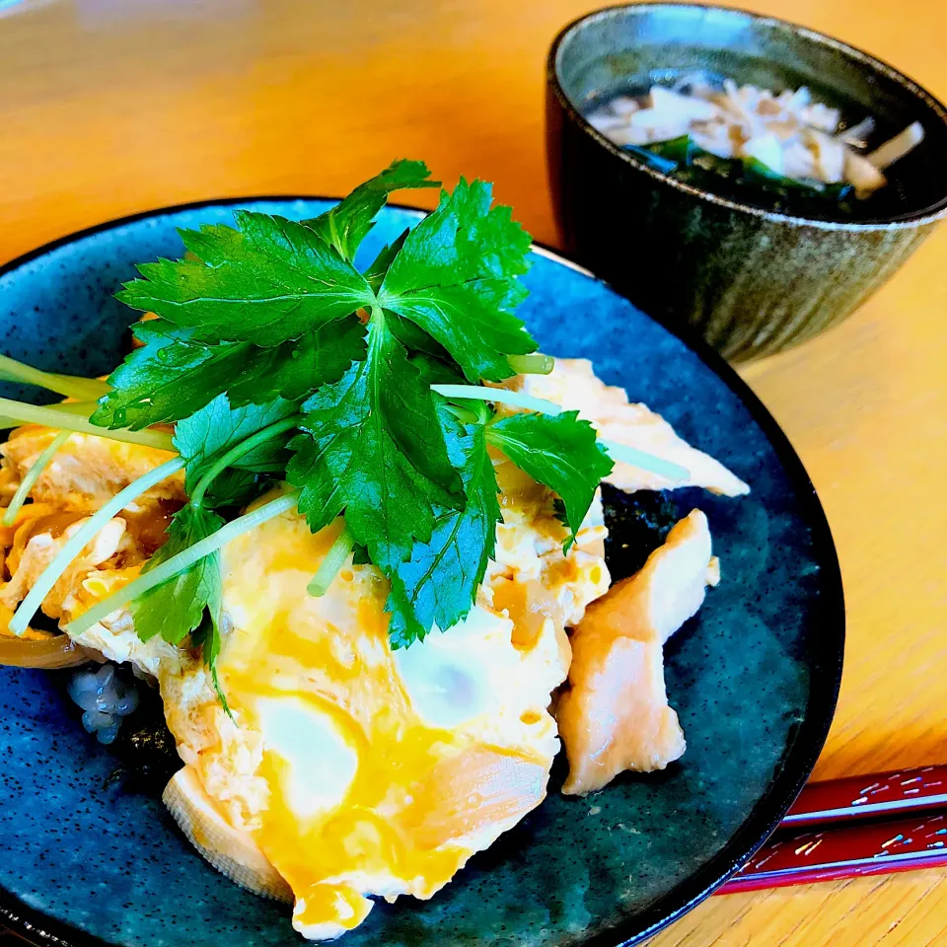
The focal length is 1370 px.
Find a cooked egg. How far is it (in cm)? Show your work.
Position in the image: (378, 716)
Opposite edges: (192, 835), (599, 558)
Span in the image = sqrt((599 - 192)^2 + (835 - 558)^2) = 492 px
Real span: about 8.7 cm
Distance = focal length * real span / span in the image = 1370 * 8.7 / 492 = 24.2 cm
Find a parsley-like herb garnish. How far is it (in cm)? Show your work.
Position in the image: (339, 398)
Opposite edges: (19, 619), (522, 328)
Span in the image = sqrt((522 - 19)^2 + (619 - 328)^2) = 581 px
Real span: about 10.1 cm
Distance = focal length * real span / span in the image = 1370 * 10.1 / 581 = 23.8 cm
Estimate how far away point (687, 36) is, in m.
0.368
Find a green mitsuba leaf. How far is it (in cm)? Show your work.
Position in the image: (221, 371)
Opposite edges: (101, 400), (363, 347)
Span in the image = sqrt((363 - 101)^2 + (400 - 347)^2) = 267 px
Real span: about 4.6 cm
Distance = focal length * real span / span in the image = 1370 * 4.6 / 267 = 23.6 cm
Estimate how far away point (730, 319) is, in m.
0.328
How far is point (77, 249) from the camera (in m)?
0.296
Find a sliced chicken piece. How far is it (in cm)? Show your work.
Position in the image: (632, 664)
Opposite edges: (583, 794), (693, 510)
Span in the image = sqrt((693 - 583)^2 + (794 - 510)^2) = 305 px
Real span: about 5.9 cm
Distance = focal length * real span / span in the image = 1370 * 5.9 / 305 = 26.5 cm
